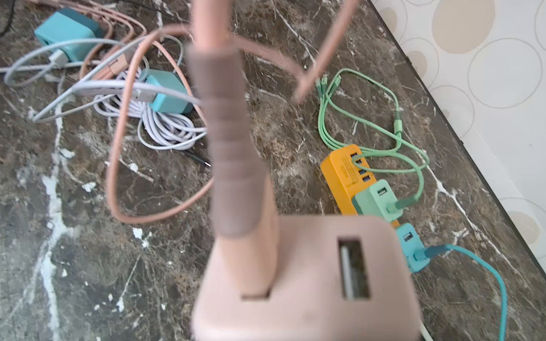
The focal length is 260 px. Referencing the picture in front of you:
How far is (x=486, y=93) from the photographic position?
1.310ft

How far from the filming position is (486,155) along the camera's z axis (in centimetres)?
43.1

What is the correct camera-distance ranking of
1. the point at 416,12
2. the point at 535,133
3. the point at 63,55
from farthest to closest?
the point at 416,12 → the point at 535,133 → the point at 63,55

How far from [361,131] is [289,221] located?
35.3cm

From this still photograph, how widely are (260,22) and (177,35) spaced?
5.00 inches

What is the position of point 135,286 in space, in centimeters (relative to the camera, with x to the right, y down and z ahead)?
(-11.9, 9.5, 26.3)

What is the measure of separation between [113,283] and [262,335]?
10.19 inches

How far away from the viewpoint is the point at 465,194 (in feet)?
1.28

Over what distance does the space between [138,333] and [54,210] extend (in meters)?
0.13

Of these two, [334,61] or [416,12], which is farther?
[416,12]

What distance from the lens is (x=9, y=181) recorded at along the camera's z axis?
0.27 metres

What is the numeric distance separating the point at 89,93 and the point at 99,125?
1.51 inches

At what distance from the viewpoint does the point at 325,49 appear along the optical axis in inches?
16.44

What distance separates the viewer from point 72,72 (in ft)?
1.03

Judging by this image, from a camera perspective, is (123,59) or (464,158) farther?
(464,158)

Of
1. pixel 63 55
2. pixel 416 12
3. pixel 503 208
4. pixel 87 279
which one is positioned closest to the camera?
pixel 87 279

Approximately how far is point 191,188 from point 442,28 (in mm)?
492

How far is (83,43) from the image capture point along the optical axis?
0.30 m

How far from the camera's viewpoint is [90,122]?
0.990 feet

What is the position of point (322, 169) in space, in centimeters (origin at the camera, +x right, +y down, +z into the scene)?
(6.7, -0.2, 34.1)

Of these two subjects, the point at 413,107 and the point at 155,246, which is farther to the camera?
the point at 413,107

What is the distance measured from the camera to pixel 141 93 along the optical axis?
0.984ft

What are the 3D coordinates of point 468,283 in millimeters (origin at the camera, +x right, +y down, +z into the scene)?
(266, 144, 338)
